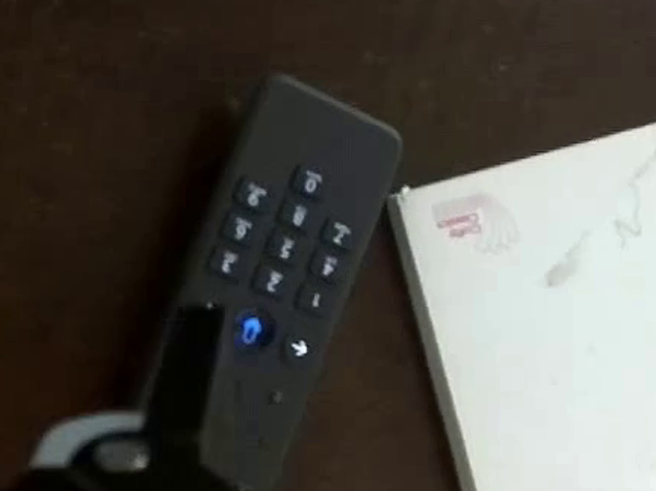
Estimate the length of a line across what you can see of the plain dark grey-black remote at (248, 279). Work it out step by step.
Real size ≈ 4.3 cm
Edge pixels: (188, 256), (339, 313)
Apparent size = √((339 - 188)² + (313 - 256)²) = 161 px
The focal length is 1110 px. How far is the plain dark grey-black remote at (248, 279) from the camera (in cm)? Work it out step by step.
Depth = focal length × real size / apparent size = 1110 × 4.3 / 161 = 29.6 cm
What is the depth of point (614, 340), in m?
0.360
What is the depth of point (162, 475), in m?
0.112
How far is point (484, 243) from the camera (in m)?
0.344
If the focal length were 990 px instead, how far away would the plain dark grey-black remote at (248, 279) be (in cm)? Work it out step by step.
Depth = focal length × real size / apparent size = 990 × 4.3 / 161 = 26.4 cm
